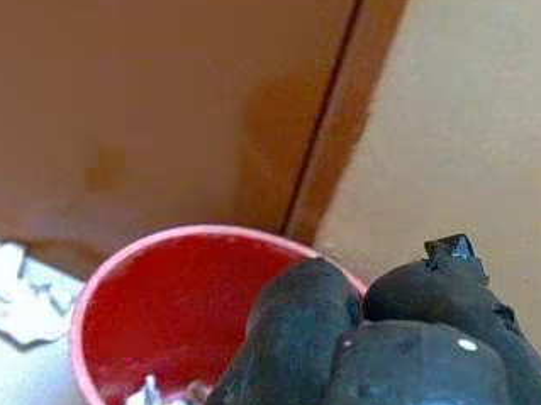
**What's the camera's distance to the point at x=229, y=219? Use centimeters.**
75.4 centimeters

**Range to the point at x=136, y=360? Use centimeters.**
74.0 centimeters

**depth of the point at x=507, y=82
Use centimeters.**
53.9 centimeters

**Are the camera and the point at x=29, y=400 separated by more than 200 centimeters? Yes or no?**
no

